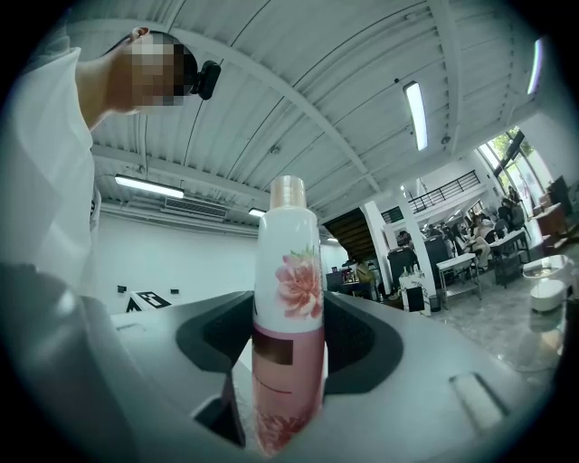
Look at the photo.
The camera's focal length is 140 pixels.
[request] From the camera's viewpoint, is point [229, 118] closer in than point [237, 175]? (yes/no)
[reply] Yes
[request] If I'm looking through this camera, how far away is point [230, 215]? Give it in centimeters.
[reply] 338 cm
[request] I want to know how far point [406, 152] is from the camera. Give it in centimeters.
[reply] 191 cm
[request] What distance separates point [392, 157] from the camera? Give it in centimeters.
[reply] 205 cm
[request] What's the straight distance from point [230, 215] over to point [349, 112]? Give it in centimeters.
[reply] 329 cm
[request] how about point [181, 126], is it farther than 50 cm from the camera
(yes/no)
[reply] Yes
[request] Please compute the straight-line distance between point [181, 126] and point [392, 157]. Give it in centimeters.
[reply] 335 cm
